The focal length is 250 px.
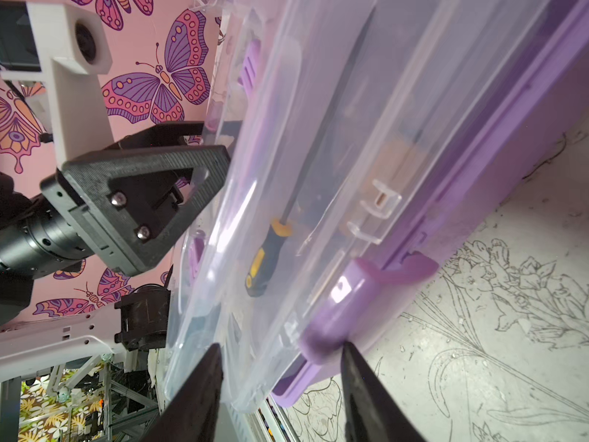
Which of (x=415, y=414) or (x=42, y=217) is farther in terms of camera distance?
(x=415, y=414)

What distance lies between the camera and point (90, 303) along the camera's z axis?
605mm

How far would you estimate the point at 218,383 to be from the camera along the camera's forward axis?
88 millimetres

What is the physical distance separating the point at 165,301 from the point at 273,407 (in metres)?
0.221

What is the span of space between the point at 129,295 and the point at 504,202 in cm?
46.2

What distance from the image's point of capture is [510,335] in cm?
15.2

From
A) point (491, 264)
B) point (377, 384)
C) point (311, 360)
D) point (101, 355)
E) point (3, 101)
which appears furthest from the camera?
point (3, 101)

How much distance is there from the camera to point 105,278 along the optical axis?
602 millimetres

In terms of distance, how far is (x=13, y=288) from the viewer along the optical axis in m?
0.181

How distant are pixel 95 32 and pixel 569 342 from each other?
30.4cm

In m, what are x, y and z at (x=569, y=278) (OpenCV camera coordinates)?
(0.140, 0.027, 0.136)

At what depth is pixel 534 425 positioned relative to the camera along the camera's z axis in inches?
5.69

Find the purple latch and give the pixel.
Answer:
(364, 302)

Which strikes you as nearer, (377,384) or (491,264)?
(377,384)

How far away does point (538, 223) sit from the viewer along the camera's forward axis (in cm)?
14.4

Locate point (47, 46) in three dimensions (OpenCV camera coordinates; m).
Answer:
(-0.128, -0.084, 0.120)

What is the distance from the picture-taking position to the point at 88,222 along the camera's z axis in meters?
0.135
